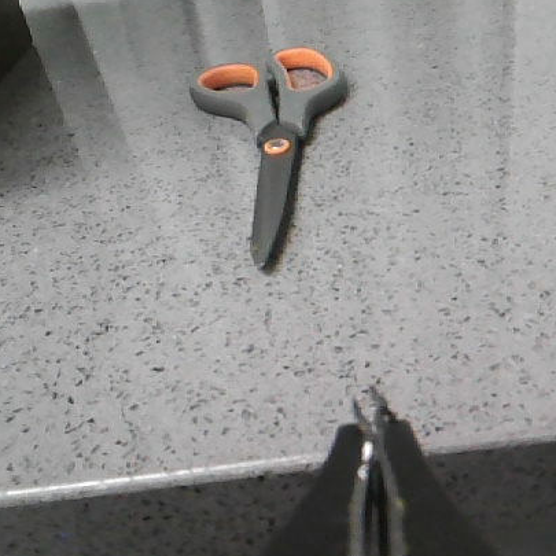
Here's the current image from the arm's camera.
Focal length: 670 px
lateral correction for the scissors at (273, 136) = left 1.7 in
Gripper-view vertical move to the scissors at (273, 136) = up
